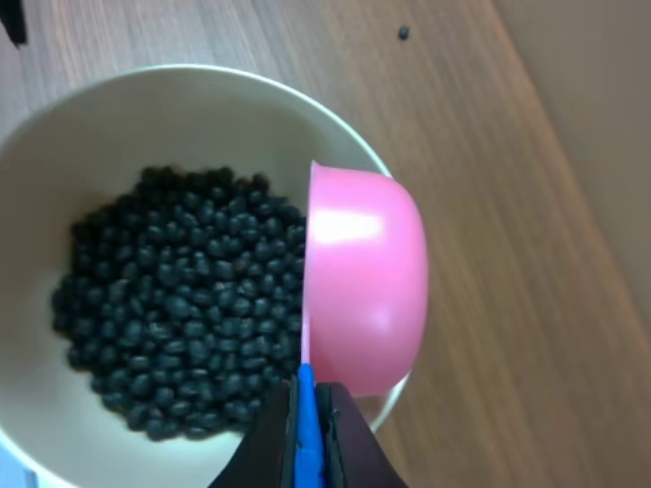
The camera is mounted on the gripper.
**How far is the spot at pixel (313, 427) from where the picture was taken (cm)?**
8.0 cm

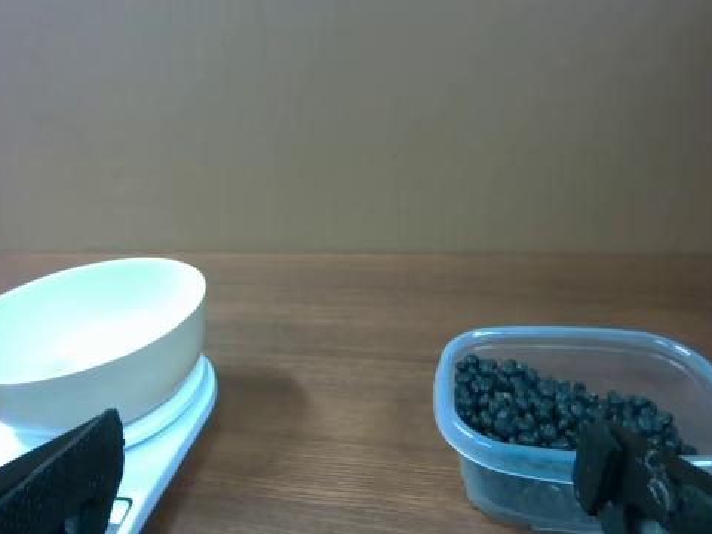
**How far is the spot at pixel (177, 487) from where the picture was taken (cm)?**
31.6 cm

